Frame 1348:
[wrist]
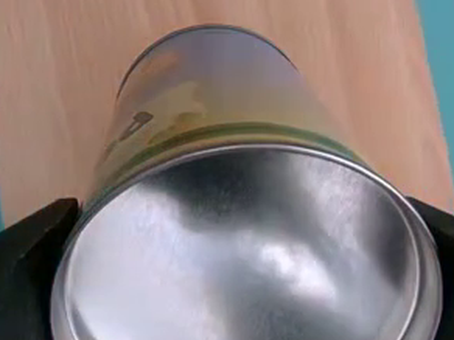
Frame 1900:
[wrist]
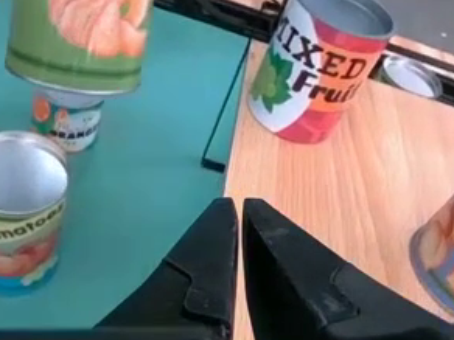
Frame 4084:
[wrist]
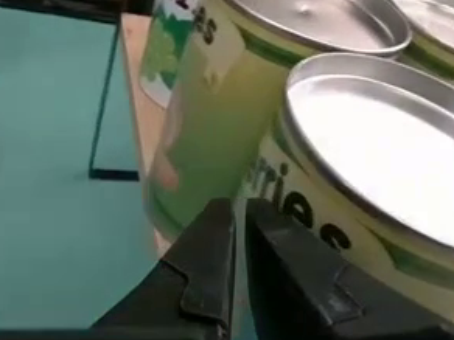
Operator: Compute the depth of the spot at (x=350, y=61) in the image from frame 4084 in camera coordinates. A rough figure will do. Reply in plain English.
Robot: The spot at (x=350, y=61) in the image from frame 4084 sits 13 cm from the camera.
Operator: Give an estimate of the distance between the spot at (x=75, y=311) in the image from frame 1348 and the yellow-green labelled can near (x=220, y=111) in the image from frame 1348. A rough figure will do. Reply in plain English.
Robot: The spot at (x=75, y=311) in the image from frame 1348 and the yellow-green labelled can near (x=220, y=111) in the image from frame 1348 are 4 cm apart.
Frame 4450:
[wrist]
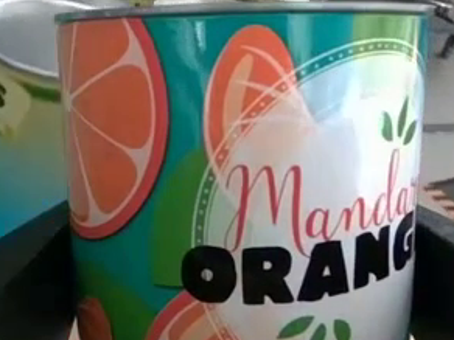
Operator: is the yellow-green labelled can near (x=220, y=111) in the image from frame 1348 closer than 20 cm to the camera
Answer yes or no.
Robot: yes
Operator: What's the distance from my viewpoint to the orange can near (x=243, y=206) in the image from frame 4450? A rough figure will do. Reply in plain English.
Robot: The camera sees the orange can near (x=243, y=206) in the image from frame 4450 at a depth of 7 cm.
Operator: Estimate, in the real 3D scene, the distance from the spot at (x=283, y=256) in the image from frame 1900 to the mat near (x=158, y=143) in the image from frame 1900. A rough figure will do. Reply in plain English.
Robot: Measured point to point, the spot at (x=283, y=256) in the image from frame 1900 and the mat near (x=158, y=143) in the image from frame 1900 are 42 cm apart.
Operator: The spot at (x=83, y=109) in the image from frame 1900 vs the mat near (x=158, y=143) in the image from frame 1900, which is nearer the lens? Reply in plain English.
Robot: Of the spot at (x=83, y=109) in the image from frame 1900 and the mat near (x=158, y=143) in the image from frame 1900, nearest the camera position is the spot at (x=83, y=109) in the image from frame 1900.
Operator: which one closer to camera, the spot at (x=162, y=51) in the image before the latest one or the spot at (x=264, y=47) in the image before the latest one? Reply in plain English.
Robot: Between the spot at (x=162, y=51) in the image before the latest one and the spot at (x=264, y=47) in the image before the latest one, the one that comes first in depth is the spot at (x=264, y=47) in the image before the latest one.
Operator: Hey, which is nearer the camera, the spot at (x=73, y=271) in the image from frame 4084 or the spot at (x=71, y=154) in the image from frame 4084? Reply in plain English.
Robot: Between the spot at (x=73, y=271) in the image from frame 4084 and the spot at (x=71, y=154) in the image from frame 4084, the one closer to the camera is the spot at (x=73, y=271) in the image from frame 4084.
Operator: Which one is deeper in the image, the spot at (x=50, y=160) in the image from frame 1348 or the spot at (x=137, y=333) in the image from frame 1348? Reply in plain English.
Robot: Of the spot at (x=137, y=333) in the image from frame 1348 and the spot at (x=50, y=160) in the image from frame 1348, the camera is farther from the spot at (x=50, y=160) in the image from frame 1348.
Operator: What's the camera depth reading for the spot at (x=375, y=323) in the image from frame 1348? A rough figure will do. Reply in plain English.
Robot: Along the camera's viewing axis, the spot at (x=375, y=323) in the image from frame 1348 is 9 cm out.
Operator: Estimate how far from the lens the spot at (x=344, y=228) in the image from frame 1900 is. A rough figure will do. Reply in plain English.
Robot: The spot at (x=344, y=228) in the image from frame 1900 has a depth from the camera of 29 cm.
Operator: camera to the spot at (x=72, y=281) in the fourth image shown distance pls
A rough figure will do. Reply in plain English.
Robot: The camera's distance to the spot at (x=72, y=281) in the fourth image shown comes out to 9 cm.
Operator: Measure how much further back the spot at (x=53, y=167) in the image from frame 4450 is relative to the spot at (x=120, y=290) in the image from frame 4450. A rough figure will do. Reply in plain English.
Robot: With the spot at (x=120, y=290) in the image from frame 4450 set to zero depth, the spot at (x=53, y=167) in the image from frame 4450 sits at 9 cm.
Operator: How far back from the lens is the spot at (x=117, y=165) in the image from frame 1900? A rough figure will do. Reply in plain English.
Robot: The distance from the camera to the spot at (x=117, y=165) in the image from frame 1900 is 46 cm.
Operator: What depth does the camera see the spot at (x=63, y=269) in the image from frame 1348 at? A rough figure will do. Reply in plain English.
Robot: The spot at (x=63, y=269) in the image from frame 1348 appears at a camera distance of 8 cm.
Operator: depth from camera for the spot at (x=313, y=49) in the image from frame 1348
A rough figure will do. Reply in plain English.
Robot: The estimated depth of the spot at (x=313, y=49) in the image from frame 1348 from the camera is 23 cm.
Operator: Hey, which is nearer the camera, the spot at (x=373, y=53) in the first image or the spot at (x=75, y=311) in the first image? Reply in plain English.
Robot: From the camera's viewpoint, the closer of the spot at (x=373, y=53) in the first image and the spot at (x=75, y=311) in the first image is the spot at (x=75, y=311) in the first image.
